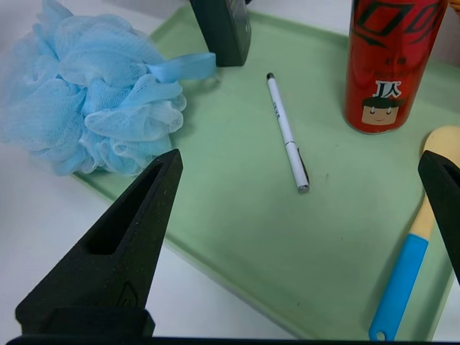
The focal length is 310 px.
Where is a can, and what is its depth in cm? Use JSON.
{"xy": [394, 24], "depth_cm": 18.1}
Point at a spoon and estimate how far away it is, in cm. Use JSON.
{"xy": [452, 142], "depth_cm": 24.9}
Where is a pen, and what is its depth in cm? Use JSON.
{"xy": [298, 169], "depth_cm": 25.7}
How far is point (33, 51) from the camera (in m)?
0.227
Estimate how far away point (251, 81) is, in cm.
32.7
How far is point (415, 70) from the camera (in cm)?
21.2
